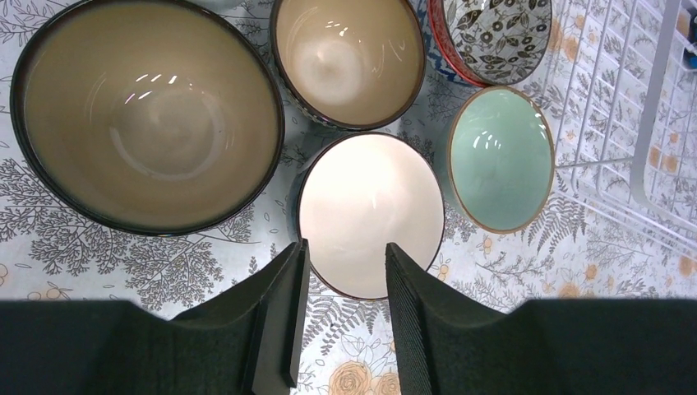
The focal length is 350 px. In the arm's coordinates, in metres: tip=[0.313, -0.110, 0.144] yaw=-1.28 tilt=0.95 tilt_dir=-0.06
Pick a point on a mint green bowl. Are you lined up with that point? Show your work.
Mint green bowl: pixel (495, 154)
Spot straight below the gripper: (270, 225)
Error right in the image ≈ 0.197 m
Error up in the image ≈ 0.063 m
Image right, in the arm's axes = (cos(yaw), sin(yaw)) = (cos(-1.28), sin(-1.28)) = (0.287, -0.958)
Image up, in the arm's axes = (-sin(yaw), cos(yaw)) = (0.958, 0.287)
Move = error right * image right + error up * image up = 0.197 * (0.287, -0.958) + 0.063 * (0.958, 0.287) = (0.117, -0.171) m
Goal = tip + move = (0.313, -0.110) + (0.117, -0.171) = (0.430, -0.281) m
Distance to move = sqrt(0.117^2 + (-0.171)^2) = 0.207 m
Lined up (within 0.02 m)? 0.207 >= 0.02, so no
